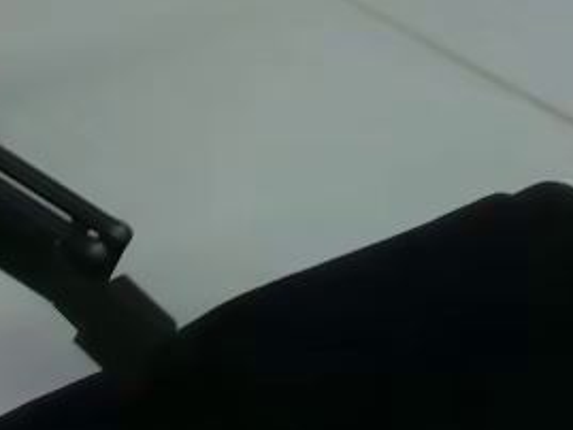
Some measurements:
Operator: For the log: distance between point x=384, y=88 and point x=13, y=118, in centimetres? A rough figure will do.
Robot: 17 centimeters
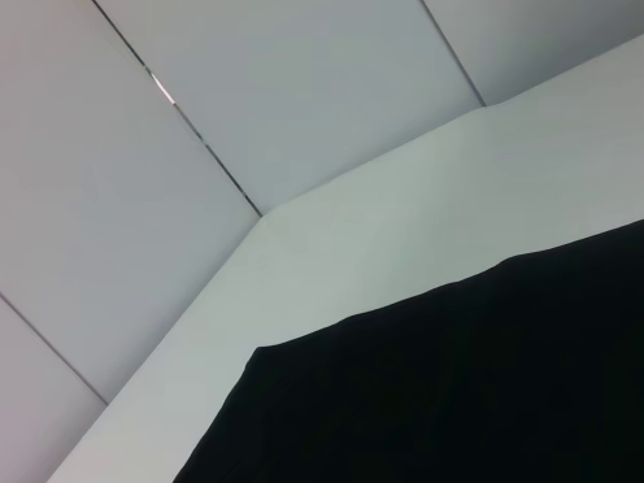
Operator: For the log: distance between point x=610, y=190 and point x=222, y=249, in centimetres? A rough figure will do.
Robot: 65 centimeters
